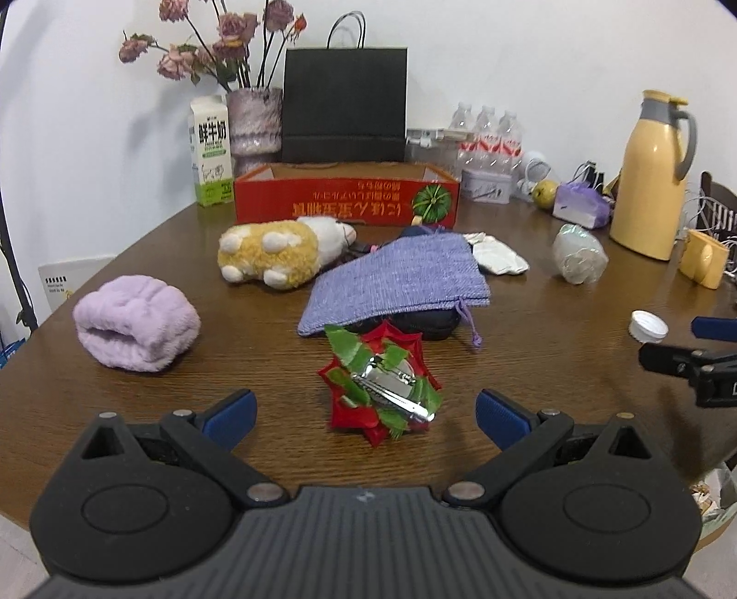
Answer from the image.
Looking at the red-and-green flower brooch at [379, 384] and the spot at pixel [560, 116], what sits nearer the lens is the red-and-green flower brooch at [379, 384].
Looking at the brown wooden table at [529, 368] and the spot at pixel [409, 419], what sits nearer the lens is the spot at pixel [409, 419].
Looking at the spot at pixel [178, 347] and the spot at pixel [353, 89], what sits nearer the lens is the spot at pixel [178, 347].
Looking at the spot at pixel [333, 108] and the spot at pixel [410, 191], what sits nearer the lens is the spot at pixel [410, 191].
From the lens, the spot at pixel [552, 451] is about 75 mm away.
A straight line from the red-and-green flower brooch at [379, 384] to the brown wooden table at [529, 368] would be 121 mm long.
